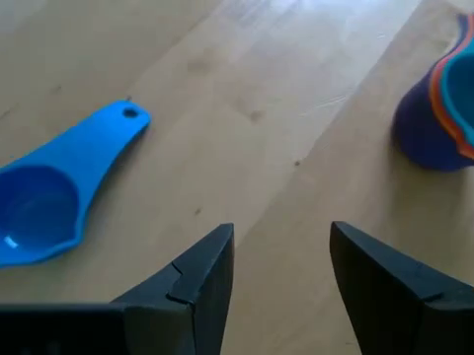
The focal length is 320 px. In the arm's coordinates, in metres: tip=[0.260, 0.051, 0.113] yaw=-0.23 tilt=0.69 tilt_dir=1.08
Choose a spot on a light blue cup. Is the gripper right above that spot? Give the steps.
Light blue cup: at (26, 210)
Going straight down, the gripper lands at: (232, 261)
Gap right in the picture ≈ -0.136 m
Gap up in the picture ≈ 0.030 m
Picture right, in the arm's axes = (cos(yaw), sin(yaw)) = (cos(-0.23), sin(-0.23)) = (0.974, -0.228)
Picture up, in the arm's axes = (-sin(yaw), cos(yaw)) = (0.228, 0.974)
Move = gap right × picture right + gap up × picture up = -0.136 × (0.974, -0.228) + 0.030 × (0.228, 0.974) = (-0.126, 0.060) m
Goal = tip + move = (0.260, 0.051) + (-0.126, 0.060) = (0.134, 0.111) m
Distance to move = √((-0.126)² + 0.060²) = 0.140 m
Lined up (within 0.02 m)? 0.140 ≥ 0.02, so no
